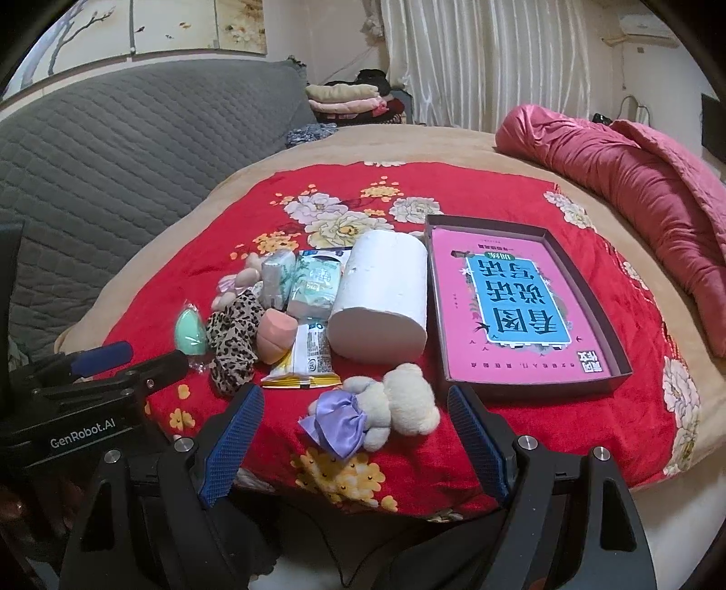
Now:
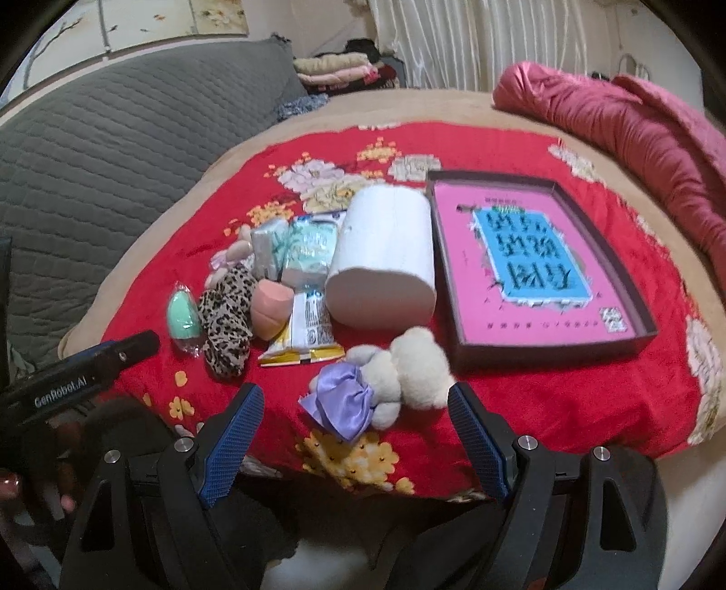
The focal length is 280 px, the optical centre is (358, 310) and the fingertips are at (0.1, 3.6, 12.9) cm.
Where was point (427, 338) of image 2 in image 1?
[417, 373]
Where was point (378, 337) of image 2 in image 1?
[373, 370]
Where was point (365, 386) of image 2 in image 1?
[360, 412]
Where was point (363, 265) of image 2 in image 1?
[365, 305]
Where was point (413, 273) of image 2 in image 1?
[408, 316]
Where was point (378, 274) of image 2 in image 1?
[377, 314]
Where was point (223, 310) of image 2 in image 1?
[232, 333]
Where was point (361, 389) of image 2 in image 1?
[356, 414]
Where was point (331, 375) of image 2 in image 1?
[329, 400]
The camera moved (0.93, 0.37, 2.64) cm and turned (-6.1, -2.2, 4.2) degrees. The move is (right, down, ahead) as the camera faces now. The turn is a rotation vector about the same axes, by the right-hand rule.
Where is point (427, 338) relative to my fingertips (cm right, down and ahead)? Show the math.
Match in image 1: (417, 373)
Lens distortion: small
Corrected for the turn = (417, 373) rotated by (6.1, 2.2, -4.2) degrees = (431, 338)
Shift in x = 431 - 427 = 4 px, too small to triangulate
Estimated depth ≈ 19.8 cm
Right of the camera = (x - centre x) · depth / focal length = (427 - 358) · 19.8 / 280 = 4.9 cm
Down from the camera = (y - centre y) · depth / focal length = (338 - 310) · 19.8 / 280 = 2.0 cm
Offset = (right, down, depth) - fingertips = (4.9, 2.0, 19.8) - (0.1, 3.6, 12.9) = (4.8, -1.6, 6.9) cm
Between the fingers? no
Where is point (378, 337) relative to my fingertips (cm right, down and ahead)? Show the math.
Match in image 1: (373, 370)
Lens distortion: small
Corrected for the turn = (373, 370) rotated by (6.1, 2.2, -4.2) degrees = (387, 338)
Shift in x = 387 - 378 = 9 px, too small to triangulate
Estimated depth ≈ 24.3 cm
Right of the camera = (x - centre x) · depth / focal length = (378 - 358) · 24.3 / 280 = 1.7 cm
Down from the camera = (y - centre y) · depth / focal length = (337 - 310) · 24.3 / 280 = 2.3 cm
Offset = (right, down, depth) - fingertips = (1.7, 2.3, 24.3) - (0.1, 3.6, 12.9) = (1.6, -1.3, 11.4) cm
Between the fingers? no
